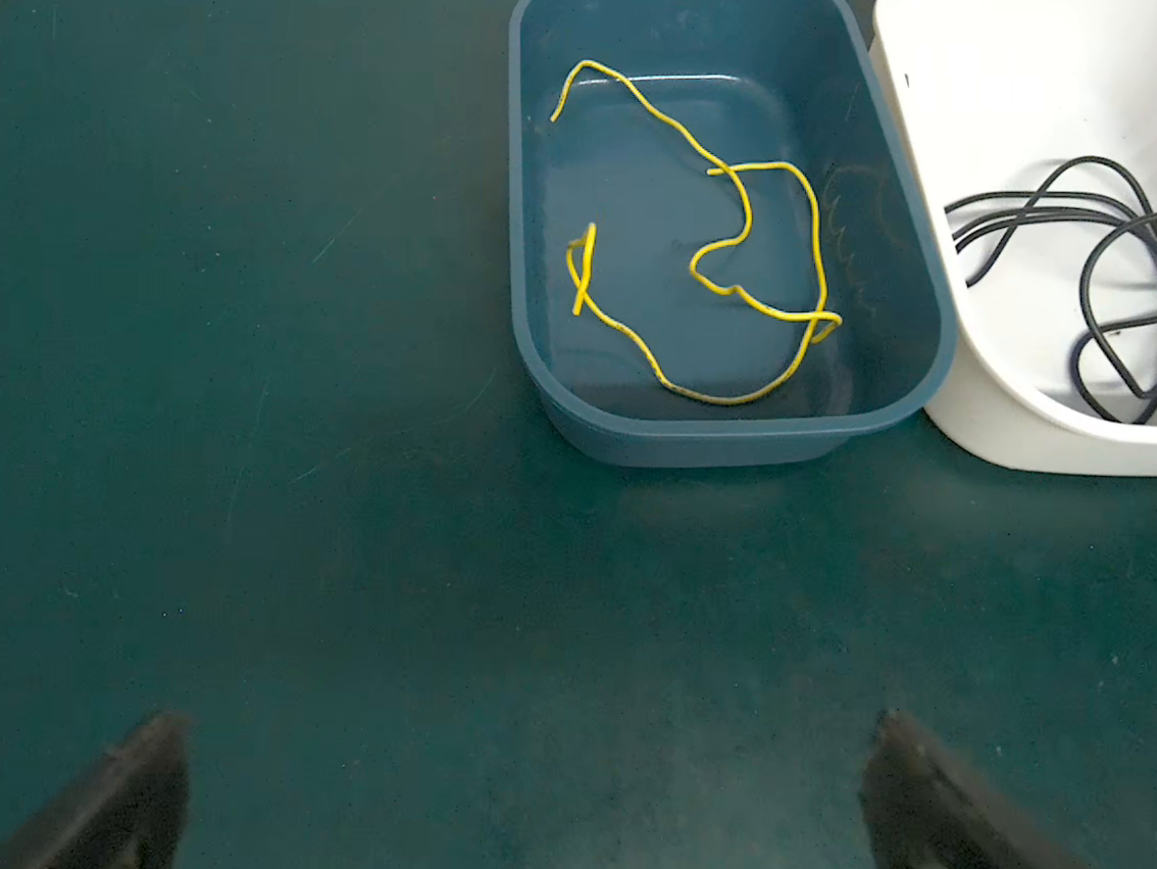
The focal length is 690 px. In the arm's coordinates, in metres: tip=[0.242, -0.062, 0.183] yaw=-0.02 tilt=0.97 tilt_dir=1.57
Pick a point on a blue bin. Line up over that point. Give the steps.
Blue bin: pixel (732, 35)
Spot straight below the gripper: (525, 771)
Gap right in the picture: about 0.116 m
Gap up in the picture: about 0.326 m
Picture right, in the arm's axes = (cos(yaw), sin(yaw)) = (cos(-0.02), sin(-0.02)) = (1.000, -0.020)
Picture up, in the arm's axes = (-sin(yaw), cos(yaw)) = (0.020, 1.000)
Move = gap right * picture right + gap up * picture up = 0.116 * (1.000, -0.020) + 0.326 * (0.020, 1.000) = (0.123, 0.324) m
Target = tip + move = (0.242, -0.062) + (0.123, 0.324) = (0.365, 0.262) m
Distance to move = sqrt(0.123^2 + 0.324^2) = 0.347 m
Lined up before moving (within 0.02 m)? 0.347 >= 0.02, so no
